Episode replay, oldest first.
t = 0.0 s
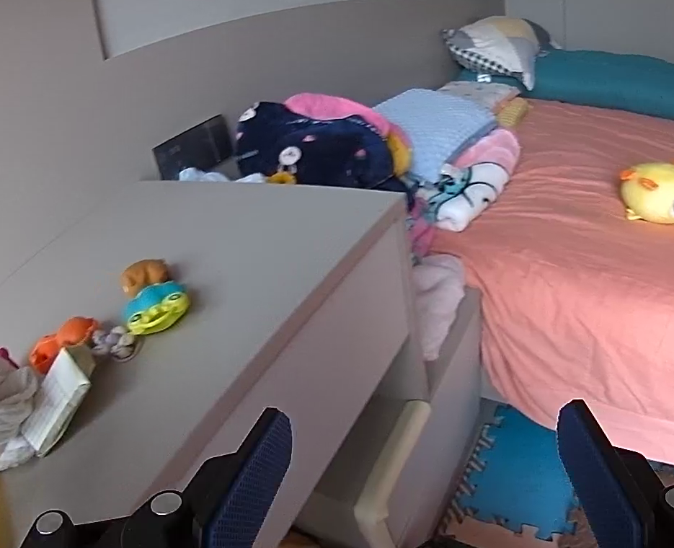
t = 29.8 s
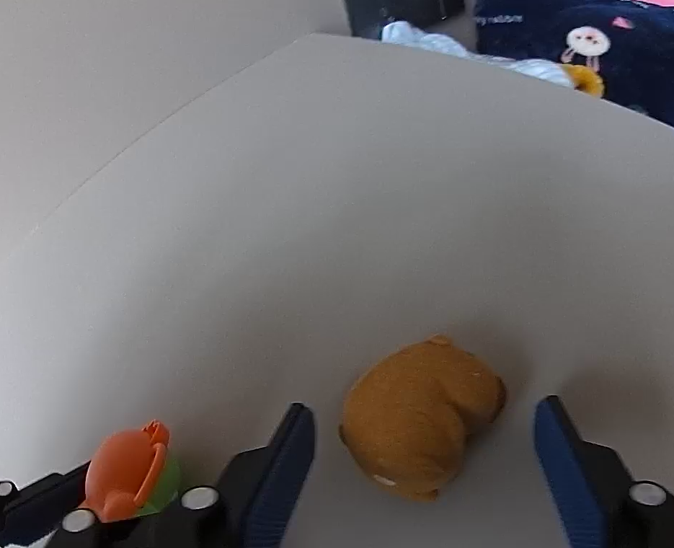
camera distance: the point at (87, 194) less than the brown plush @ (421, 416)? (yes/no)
no
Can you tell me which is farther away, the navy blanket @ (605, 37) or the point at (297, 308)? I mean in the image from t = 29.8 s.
the navy blanket @ (605, 37)
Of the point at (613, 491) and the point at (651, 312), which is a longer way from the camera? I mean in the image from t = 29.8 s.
the point at (651, 312)
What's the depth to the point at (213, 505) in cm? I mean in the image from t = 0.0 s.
around 7.7 cm
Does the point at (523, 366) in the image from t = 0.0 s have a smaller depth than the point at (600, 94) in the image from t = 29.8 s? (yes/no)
no
